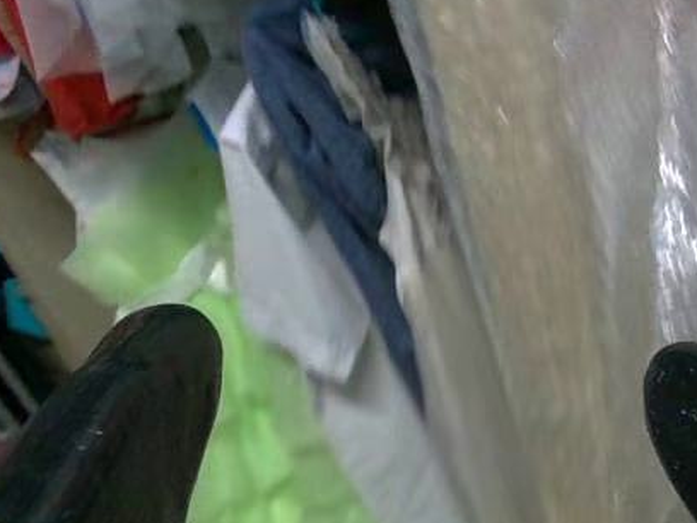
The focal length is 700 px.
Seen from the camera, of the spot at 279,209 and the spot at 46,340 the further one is the spot at 46,340.
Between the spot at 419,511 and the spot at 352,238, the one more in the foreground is the spot at 352,238.
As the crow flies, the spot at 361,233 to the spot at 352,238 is 0.7 cm.
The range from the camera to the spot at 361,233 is 47.5 cm.
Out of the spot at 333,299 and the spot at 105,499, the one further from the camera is the spot at 333,299.
